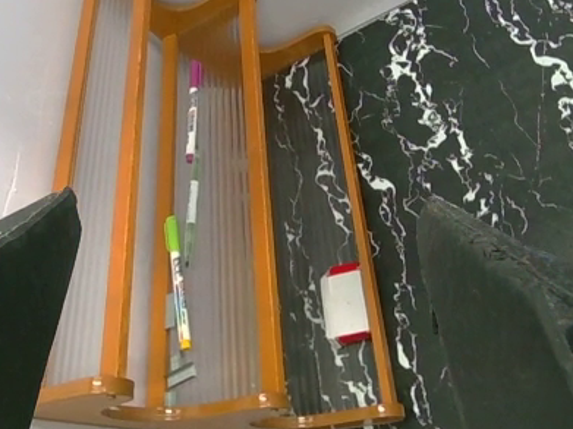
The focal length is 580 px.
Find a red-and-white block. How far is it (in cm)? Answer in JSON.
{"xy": [346, 303], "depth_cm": 59.7}
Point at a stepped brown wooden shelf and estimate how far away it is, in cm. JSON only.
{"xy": [263, 220], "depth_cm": 53.6}
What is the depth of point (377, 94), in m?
0.715
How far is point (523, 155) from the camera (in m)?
0.580
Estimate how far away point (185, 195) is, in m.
0.622
